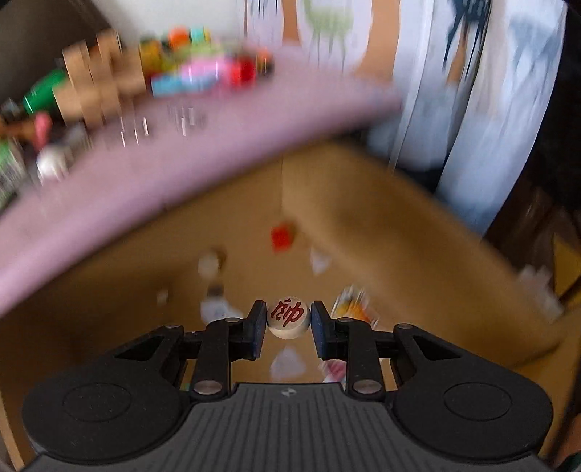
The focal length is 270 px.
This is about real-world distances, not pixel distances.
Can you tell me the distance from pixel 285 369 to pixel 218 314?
93 millimetres

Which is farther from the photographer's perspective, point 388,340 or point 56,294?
point 56,294

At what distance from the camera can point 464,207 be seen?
29.3 centimetres

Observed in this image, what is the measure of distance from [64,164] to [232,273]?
0.219 meters

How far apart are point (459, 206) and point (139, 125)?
351 millimetres

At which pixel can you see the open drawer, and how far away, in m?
[417, 254], 0.212 m

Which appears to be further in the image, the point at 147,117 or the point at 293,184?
the point at 293,184

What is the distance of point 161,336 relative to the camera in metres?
0.084

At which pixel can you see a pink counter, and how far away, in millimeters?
(217, 153), 136 millimeters

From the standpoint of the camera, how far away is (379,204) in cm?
22.0

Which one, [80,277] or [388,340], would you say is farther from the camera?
[80,277]

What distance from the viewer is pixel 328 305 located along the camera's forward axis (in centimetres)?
29.4

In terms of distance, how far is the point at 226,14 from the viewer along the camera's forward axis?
360 millimetres

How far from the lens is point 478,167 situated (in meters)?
0.250

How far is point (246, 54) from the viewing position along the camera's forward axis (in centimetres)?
21.2

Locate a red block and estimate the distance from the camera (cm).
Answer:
(282, 236), 33.3 cm

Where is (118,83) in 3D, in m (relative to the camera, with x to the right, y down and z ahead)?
(-0.124, -0.118, 0.145)

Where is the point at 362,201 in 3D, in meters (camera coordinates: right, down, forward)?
(0.065, -0.038, 0.234)

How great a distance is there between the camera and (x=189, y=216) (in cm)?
26.1

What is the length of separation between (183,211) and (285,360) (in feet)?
0.582
